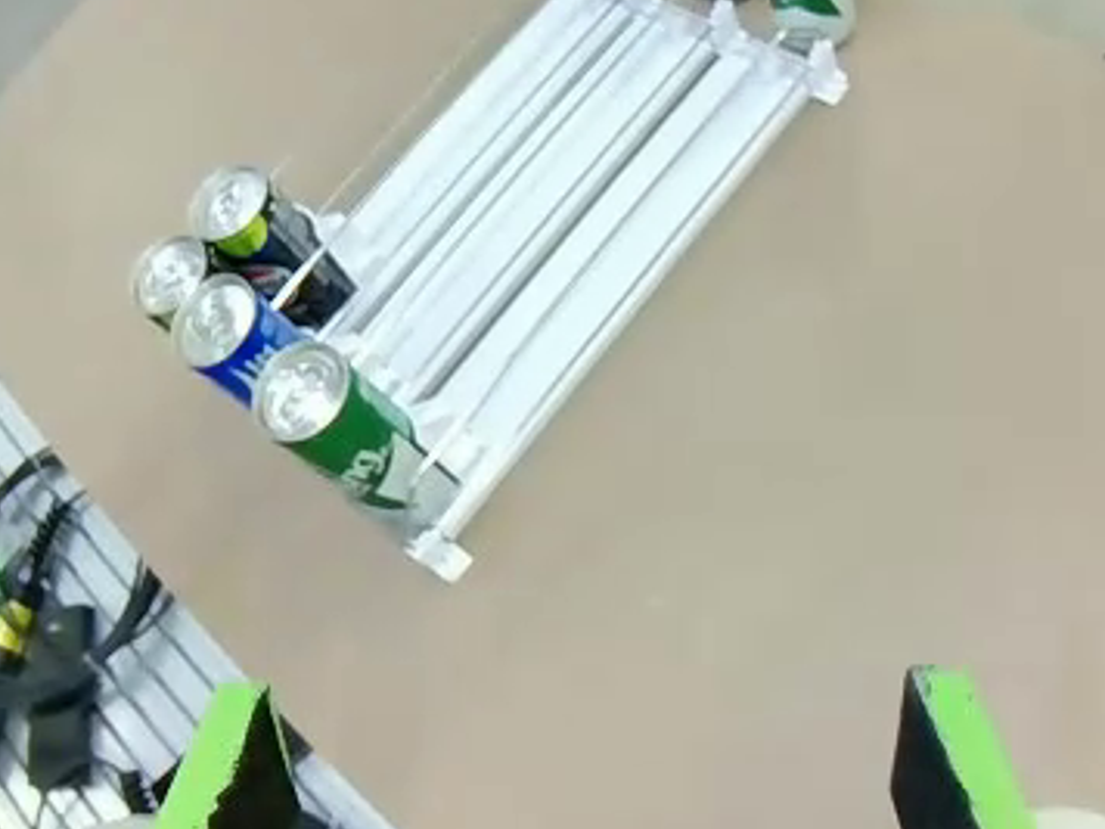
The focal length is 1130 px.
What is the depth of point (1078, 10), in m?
1.706
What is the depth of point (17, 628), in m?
0.826
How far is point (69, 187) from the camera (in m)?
0.860
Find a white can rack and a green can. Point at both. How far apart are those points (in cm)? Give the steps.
White can rack: at (513, 237), depth ≈ 68.7 cm
Green can: at (315, 408), depth ≈ 50.6 cm
Gap across the image ≈ 12.1 cm
Depth gap = 68.7 − 50.6 = 18.1 cm
Distance = √(gap across the image² + depth gap²) = √(12.1² + 18.1²) = 21.8 cm
